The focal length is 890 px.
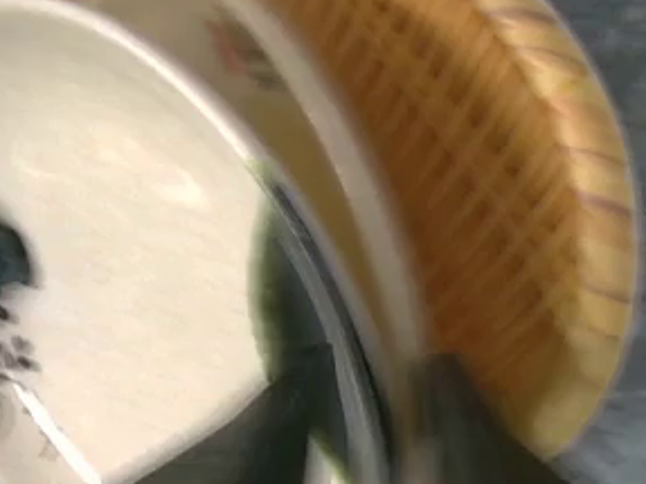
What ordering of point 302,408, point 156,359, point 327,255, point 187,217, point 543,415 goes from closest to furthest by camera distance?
point 302,408 → point 327,255 → point 543,415 → point 187,217 → point 156,359

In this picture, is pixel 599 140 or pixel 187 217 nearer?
pixel 599 140

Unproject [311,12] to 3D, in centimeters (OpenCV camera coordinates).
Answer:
(-0.2, -5.1, 19.8)

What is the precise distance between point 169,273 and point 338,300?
0.067 m

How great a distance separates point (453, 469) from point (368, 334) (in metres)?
0.045

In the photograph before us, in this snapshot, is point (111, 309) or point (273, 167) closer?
point (273, 167)

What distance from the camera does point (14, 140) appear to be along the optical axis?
7.89 inches

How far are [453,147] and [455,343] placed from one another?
4.0 centimetres

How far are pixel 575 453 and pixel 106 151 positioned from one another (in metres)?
0.150

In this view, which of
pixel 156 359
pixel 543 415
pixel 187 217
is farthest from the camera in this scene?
pixel 156 359

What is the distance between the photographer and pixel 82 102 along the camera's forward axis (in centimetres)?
18.2

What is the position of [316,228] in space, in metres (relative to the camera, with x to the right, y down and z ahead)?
(-0.001, -0.002, 0.137)

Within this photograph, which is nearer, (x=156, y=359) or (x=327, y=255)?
(x=327, y=255)

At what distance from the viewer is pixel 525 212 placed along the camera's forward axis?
16.2 centimetres

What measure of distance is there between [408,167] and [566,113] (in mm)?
45

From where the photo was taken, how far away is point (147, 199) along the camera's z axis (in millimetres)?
189

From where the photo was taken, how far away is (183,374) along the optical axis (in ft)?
0.665

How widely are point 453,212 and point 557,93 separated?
0.128 feet

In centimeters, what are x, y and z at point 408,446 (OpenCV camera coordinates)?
(1.4, 3.3, 14.3)

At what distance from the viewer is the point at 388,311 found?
13.8cm

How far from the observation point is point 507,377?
0.168 m

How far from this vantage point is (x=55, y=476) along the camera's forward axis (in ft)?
0.772

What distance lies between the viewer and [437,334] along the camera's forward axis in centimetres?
18.3
